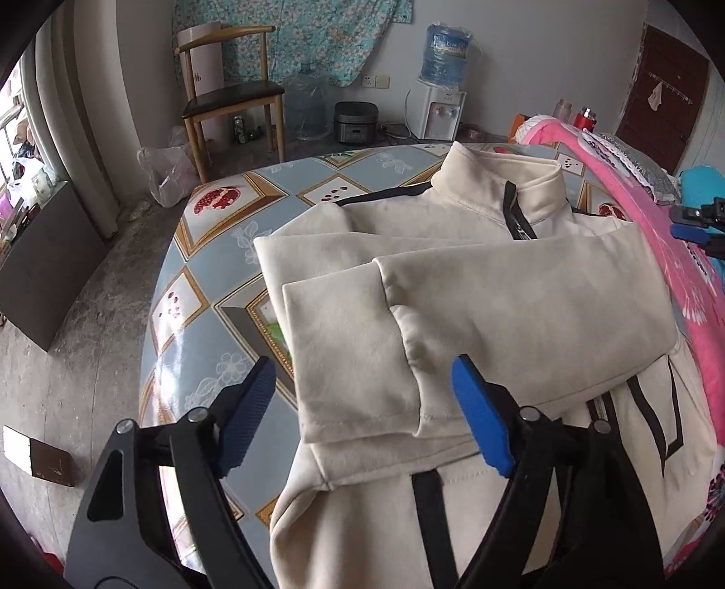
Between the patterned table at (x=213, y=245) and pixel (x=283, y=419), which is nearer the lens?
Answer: pixel (x=283, y=419)
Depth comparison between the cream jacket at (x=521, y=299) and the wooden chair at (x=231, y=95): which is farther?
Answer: the wooden chair
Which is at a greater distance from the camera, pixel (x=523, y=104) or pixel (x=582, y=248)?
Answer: pixel (x=523, y=104)
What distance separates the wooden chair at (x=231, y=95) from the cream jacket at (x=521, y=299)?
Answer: roughly 118.3 cm
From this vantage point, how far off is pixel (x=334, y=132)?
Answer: roughly 141.1 cm
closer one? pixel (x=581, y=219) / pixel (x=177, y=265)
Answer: pixel (x=177, y=265)
